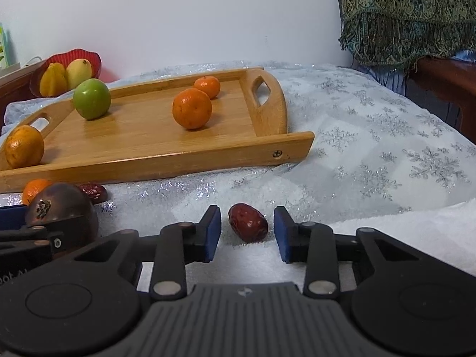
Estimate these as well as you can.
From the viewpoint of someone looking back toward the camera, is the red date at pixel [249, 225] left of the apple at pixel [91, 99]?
yes
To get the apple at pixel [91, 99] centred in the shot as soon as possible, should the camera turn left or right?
left
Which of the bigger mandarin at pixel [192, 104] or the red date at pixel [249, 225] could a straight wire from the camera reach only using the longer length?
the bigger mandarin
